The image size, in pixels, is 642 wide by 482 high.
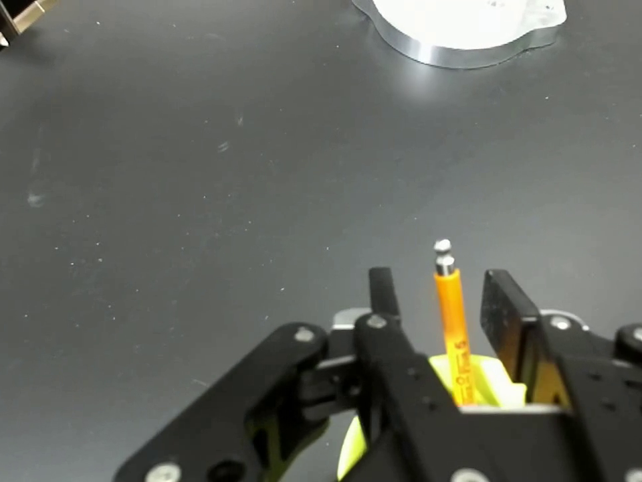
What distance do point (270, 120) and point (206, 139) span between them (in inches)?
1.95

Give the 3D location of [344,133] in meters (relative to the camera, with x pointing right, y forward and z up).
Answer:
(0.017, 0.364, 0.080)

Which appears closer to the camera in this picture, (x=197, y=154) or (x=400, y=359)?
(x=400, y=359)

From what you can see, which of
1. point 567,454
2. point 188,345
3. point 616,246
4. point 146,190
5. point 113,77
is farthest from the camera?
point 113,77

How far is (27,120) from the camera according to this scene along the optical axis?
1.245 feet

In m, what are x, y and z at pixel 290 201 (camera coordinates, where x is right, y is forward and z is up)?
(-0.020, 0.331, 0.027)

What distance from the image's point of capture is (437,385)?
0.305 ft

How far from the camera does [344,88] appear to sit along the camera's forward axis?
0.391 m

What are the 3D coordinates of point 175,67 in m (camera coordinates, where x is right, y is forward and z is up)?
(-0.118, 0.409, 0.141)

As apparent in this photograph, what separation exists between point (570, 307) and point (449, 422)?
0.782ft

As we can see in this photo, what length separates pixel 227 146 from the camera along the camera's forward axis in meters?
0.360

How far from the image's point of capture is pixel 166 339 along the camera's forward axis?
0.281 meters

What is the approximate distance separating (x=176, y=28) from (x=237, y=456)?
432 millimetres

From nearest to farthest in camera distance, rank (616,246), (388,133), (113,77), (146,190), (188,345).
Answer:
1. (188,345)
2. (616,246)
3. (146,190)
4. (388,133)
5. (113,77)

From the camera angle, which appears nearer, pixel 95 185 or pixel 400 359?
pixel 400 359

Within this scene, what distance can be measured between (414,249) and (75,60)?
12.65 inches

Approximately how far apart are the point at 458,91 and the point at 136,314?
28.6 cm

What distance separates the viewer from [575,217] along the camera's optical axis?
318mm

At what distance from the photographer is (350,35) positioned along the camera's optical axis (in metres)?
0.427

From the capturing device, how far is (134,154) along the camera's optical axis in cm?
35.8

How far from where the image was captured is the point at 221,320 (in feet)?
0.937

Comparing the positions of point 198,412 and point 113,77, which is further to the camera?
point 113,77

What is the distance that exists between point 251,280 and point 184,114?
0.509 ft
